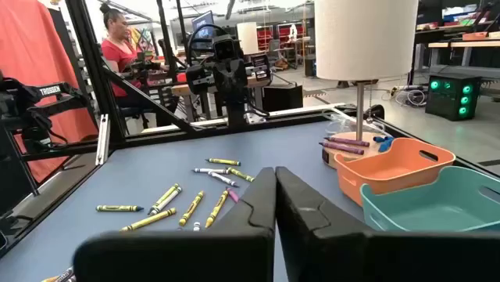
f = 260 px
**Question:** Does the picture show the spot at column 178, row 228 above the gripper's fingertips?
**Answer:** no

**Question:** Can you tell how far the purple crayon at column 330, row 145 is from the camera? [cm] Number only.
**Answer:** 49.5

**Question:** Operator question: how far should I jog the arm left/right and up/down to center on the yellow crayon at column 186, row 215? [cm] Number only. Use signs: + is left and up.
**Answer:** 10.7, -18.8

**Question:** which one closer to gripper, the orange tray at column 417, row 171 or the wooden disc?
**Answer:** orange tray

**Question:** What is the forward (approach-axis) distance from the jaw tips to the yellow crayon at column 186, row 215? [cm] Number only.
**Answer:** 22.6

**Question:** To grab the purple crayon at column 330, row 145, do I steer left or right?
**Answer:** right

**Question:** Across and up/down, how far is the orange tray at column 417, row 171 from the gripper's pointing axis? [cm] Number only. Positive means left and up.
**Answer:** -20.5, -9.6

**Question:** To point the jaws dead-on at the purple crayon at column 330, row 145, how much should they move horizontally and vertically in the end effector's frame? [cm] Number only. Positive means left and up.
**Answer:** -14.7, -12.7

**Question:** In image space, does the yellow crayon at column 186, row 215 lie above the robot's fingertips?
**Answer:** no

